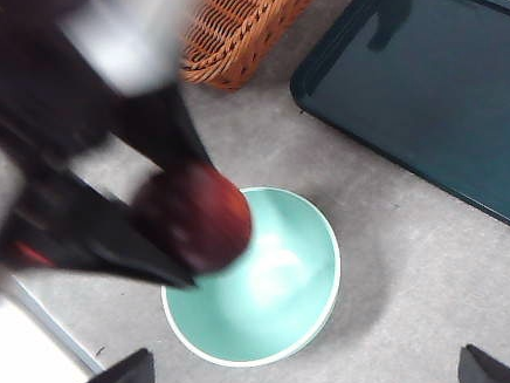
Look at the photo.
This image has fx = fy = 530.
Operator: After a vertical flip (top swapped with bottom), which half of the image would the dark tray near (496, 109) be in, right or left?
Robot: right
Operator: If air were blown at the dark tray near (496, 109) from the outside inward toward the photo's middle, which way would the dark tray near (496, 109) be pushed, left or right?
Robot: left
